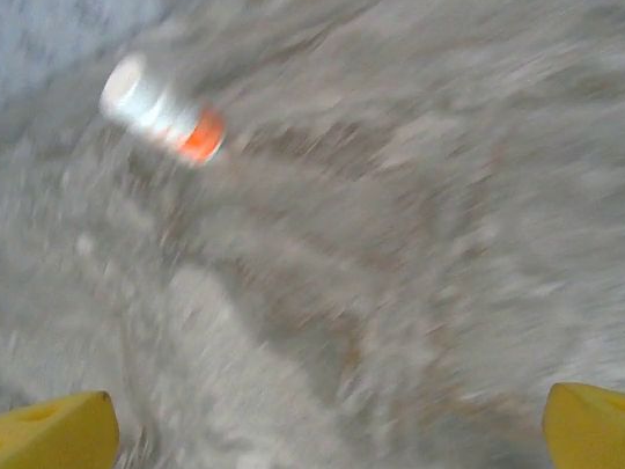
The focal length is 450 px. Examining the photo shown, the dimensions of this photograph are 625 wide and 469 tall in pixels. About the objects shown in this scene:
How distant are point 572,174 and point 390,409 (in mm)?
142

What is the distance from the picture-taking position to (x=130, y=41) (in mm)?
526

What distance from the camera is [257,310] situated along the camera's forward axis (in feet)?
0.93

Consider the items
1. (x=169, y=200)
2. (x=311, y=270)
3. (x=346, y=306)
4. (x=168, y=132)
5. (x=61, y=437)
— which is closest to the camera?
(x=61, y=437)

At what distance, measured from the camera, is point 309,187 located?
0.30 meters

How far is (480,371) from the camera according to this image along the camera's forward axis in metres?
0.20

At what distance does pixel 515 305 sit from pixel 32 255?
0.46 m

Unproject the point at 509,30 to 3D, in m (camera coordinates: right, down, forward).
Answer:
(0.114, -0.118, 0.257)

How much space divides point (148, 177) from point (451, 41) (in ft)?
0.89

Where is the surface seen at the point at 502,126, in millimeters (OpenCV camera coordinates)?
(102, -58, 238)

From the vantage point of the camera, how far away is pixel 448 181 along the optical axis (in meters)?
0.24

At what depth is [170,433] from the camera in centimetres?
28.6

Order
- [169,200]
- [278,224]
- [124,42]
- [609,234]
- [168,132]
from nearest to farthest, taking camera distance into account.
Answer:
[609,234] < [278,224] < [168,132] < [169,200] < [124,42]

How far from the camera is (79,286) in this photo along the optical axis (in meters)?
0.40

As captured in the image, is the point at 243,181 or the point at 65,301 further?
the point at 65,301

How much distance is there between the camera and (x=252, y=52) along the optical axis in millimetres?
386

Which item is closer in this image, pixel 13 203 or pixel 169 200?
pixel 169 200

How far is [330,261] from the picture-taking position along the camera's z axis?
0.27 metres

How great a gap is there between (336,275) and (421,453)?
103mm

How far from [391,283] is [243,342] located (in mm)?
102

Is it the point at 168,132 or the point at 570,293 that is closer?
the point at 570,293

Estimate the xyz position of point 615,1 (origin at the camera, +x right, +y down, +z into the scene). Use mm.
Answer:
(157, -121, 229)

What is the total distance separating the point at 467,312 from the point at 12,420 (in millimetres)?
185
